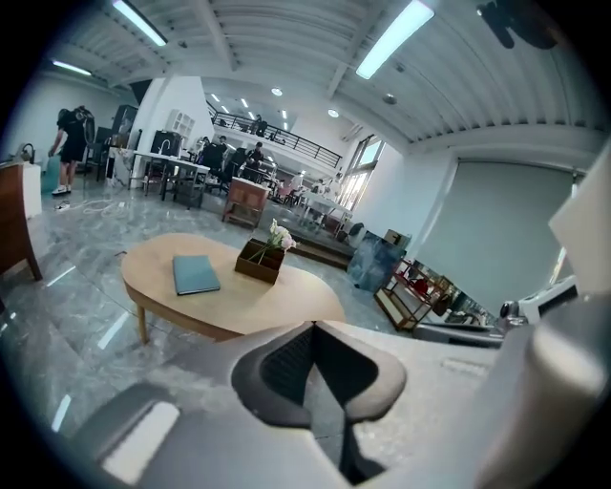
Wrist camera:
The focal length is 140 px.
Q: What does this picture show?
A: A fisheye view from a gripper shows a bright, open workspace with a low wooden table in front and desks, chairs and people in the background.
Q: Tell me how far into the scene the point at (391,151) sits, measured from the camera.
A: 9.2 feet.
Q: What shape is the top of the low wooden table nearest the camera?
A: Rounded, roughly oval
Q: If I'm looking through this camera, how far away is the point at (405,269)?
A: 6.2 feet.
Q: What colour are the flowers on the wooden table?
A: The flowers are mostly white or pale pink.
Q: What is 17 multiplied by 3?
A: 51
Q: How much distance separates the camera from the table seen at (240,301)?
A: 1.5 feet.
